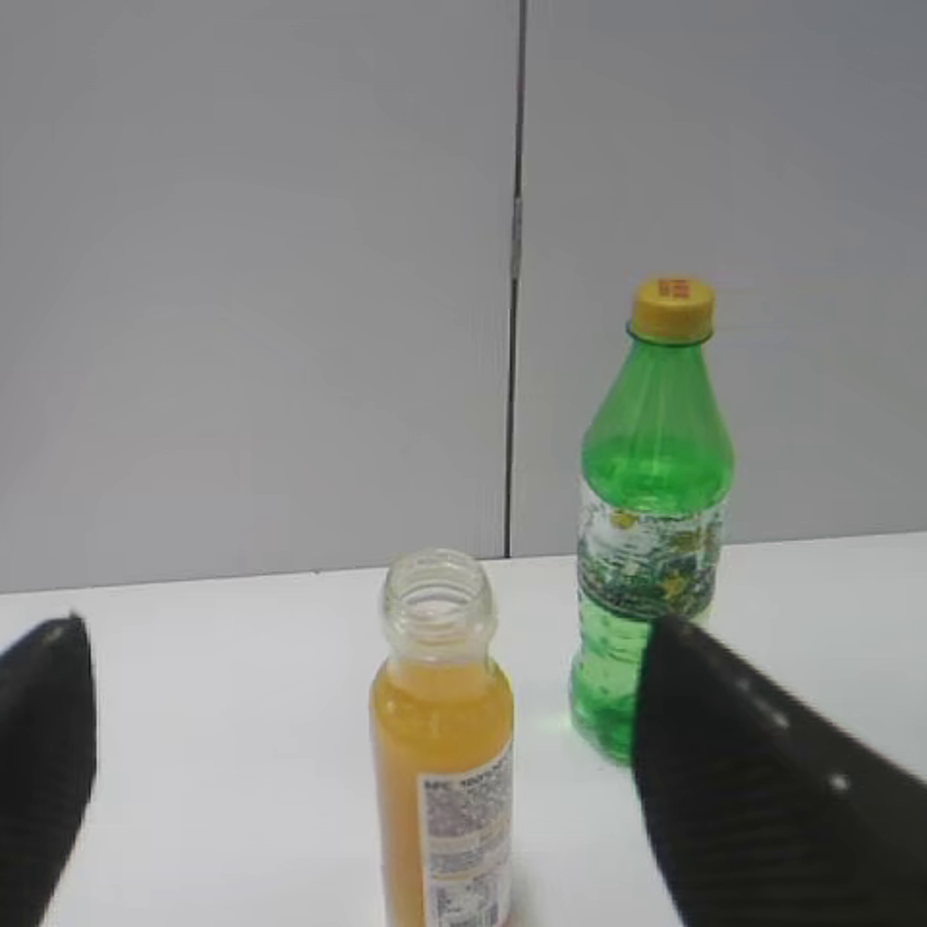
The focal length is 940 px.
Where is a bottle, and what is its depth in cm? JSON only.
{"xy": [443, 700], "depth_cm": 32.9}
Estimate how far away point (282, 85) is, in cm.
46.6
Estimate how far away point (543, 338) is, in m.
0.541
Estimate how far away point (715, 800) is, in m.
0.096
